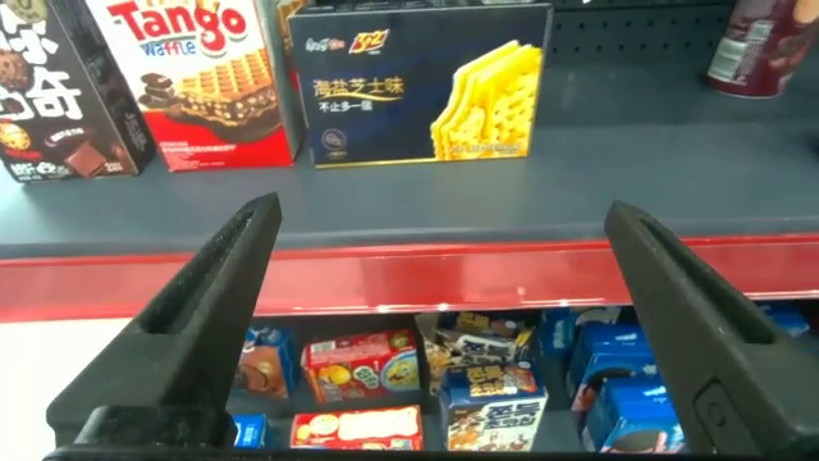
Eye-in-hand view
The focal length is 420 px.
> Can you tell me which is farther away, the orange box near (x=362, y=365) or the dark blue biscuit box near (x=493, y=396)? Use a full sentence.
Between the dark blue biscuit box near (x=493, y=396) and the orange box near (x=362, y=365), the one that lies farther from the camera is the orange box.
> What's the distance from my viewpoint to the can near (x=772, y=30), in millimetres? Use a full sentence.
Seen from the camera, the can near (x=772, y=30) lies at a depth of 339 mm.
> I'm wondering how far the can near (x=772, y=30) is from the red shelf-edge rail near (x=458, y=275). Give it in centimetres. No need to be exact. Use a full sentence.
The segment joining the red shelf-edge rail near (x=458, y=275) and the can near (x=772, y=30) has a length of 35 cm.
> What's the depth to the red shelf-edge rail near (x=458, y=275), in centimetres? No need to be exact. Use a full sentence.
Measured from the camera, the red shelf-edge rail near (x=458, y=275) is 23 cm away.
